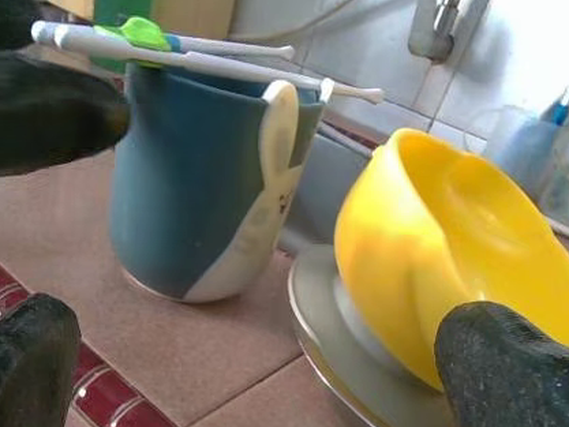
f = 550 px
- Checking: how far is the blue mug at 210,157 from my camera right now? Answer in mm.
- The blue mug at 210,157 sits about 198 mm away.
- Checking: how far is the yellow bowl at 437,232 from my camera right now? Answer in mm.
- The yellow bowl at 437,232 sits about 154 mm away.
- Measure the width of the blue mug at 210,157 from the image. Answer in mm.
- About 72 mm across.
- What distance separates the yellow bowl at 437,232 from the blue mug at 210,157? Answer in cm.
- Somewhere around 8.4 cm.
